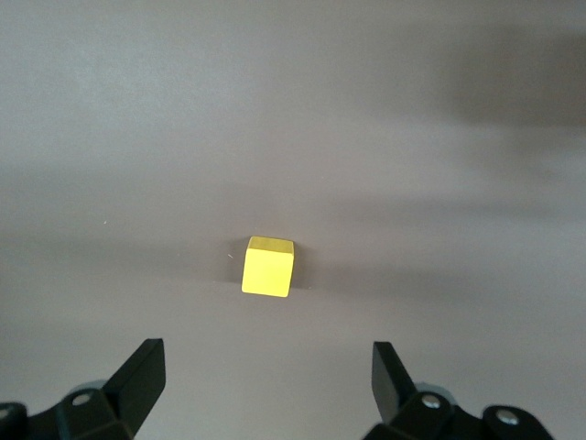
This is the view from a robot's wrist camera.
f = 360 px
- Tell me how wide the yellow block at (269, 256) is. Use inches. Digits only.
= 2.0
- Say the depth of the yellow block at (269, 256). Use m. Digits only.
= 0.366
